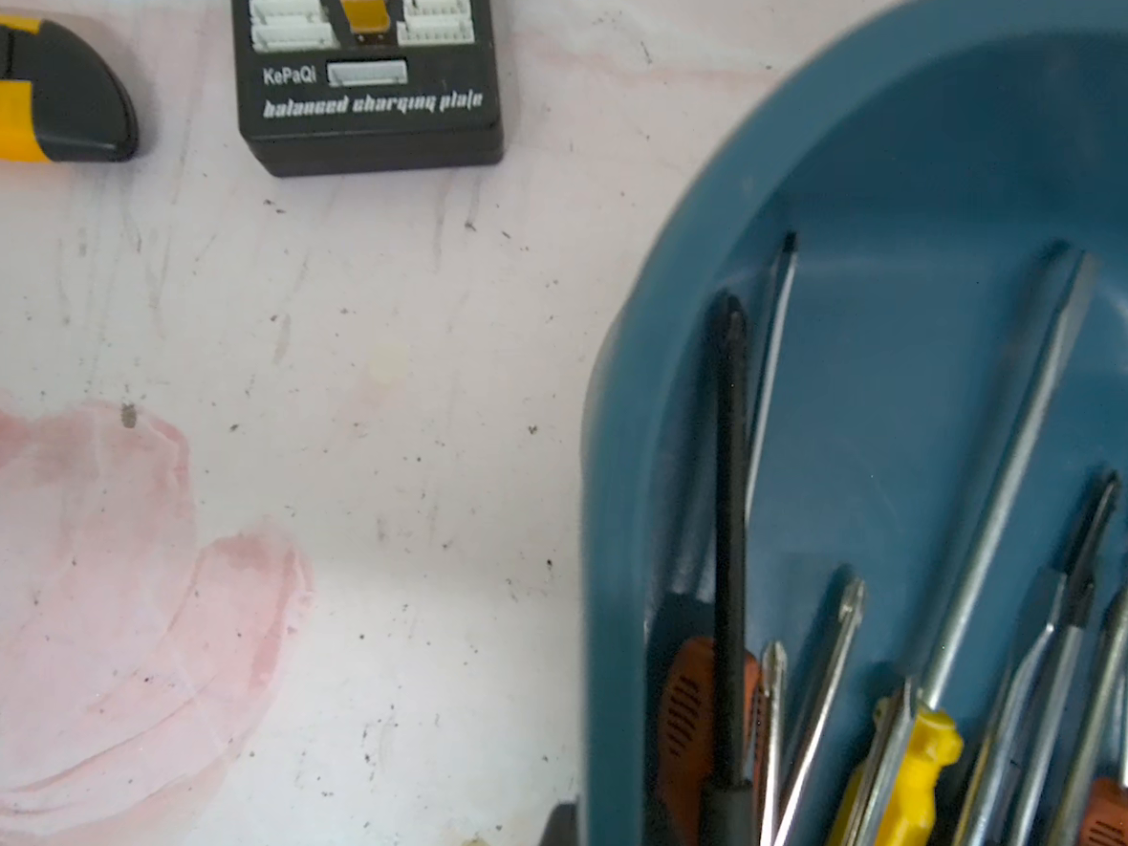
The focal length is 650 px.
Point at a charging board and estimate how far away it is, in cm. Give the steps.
Pixel: (369, 48)
Endpoints: (234, 48), (493, 35)
Size in pixels = √((493 − 234)² + (48 − 35)²) = 259 px
Real size ≈ 6.9 cm
Distance = focal length × real size ÷ size in pixels = 650 × 6.9 ÷ 259 = 17.3 cm
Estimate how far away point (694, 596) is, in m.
0.13
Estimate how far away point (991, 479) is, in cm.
14.9
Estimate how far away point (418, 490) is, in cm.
18.2
